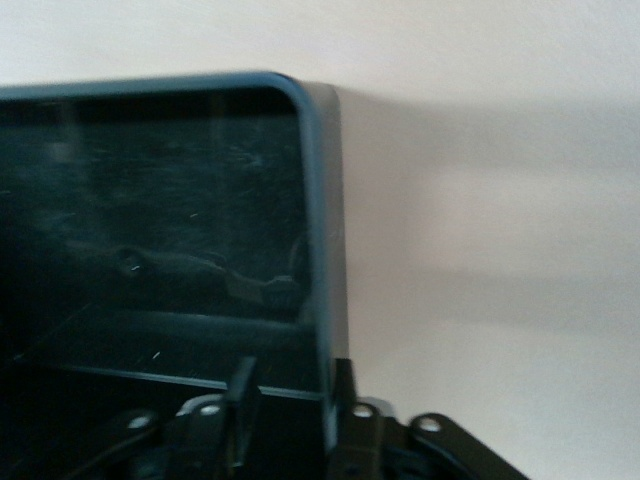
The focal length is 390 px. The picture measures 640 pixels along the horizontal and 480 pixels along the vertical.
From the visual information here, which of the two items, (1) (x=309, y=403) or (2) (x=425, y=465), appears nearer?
(2) (x=425, y=465)

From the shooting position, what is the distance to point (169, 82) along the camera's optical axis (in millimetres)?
123

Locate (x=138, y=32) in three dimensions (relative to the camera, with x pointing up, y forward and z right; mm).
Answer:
(111, 203, -97)

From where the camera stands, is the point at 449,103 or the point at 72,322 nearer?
the point at 449,103

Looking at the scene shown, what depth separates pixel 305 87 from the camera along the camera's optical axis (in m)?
0.115

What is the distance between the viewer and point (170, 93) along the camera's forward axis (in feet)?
0.635

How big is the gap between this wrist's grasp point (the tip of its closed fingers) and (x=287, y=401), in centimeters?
9.2

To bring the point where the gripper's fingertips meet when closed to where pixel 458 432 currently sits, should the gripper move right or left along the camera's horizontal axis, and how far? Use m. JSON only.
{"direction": "right", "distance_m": 0.048}

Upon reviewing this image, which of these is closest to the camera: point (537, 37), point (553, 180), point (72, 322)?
point (537, 37)

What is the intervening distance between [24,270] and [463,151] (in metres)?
0.289

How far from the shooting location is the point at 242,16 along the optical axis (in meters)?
0.190

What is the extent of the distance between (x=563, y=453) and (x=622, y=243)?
0.539 ft

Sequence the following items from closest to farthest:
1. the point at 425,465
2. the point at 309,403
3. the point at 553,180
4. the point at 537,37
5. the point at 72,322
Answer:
the point at 425,465 → the point at 537,37 → the point at 553,180 → the point at 309,403 → the point at 72,322

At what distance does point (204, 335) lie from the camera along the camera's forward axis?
0.252 metres

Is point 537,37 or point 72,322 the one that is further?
point 72,322

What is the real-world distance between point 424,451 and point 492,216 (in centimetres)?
14.4

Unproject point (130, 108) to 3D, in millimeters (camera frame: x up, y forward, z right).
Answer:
(69, 199, -100)

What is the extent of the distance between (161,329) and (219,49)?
177 mm

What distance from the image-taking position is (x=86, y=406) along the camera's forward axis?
0.781 ft

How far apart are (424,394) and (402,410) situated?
23 mm

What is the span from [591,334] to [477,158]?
130mm

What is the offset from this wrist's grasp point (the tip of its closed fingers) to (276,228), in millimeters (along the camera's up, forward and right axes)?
(67, 50, -15)

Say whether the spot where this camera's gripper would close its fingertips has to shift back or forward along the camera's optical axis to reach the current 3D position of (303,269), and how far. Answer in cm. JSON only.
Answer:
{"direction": "forward", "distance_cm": 5.8}

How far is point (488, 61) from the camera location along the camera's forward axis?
0.179 meters

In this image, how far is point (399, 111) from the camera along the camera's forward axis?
196 millimetres

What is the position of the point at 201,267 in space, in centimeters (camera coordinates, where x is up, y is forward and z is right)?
(-1.6, 23.4, -7.3)

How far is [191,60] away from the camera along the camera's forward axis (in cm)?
20.4
